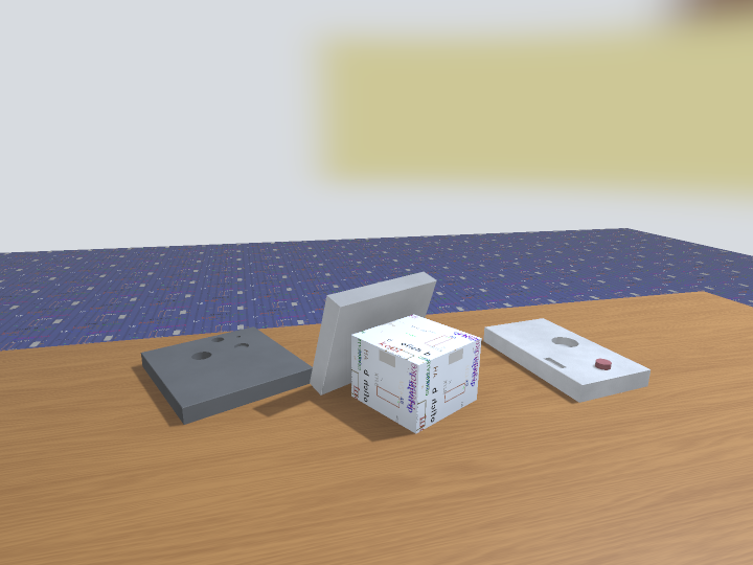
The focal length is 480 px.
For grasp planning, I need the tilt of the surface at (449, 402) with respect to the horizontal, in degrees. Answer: approximately 90 deg
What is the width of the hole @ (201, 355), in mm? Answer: approximately 23mm
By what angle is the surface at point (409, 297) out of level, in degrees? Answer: approximately 73 deg
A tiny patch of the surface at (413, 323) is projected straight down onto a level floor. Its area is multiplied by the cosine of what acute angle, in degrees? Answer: approximately 0 deg
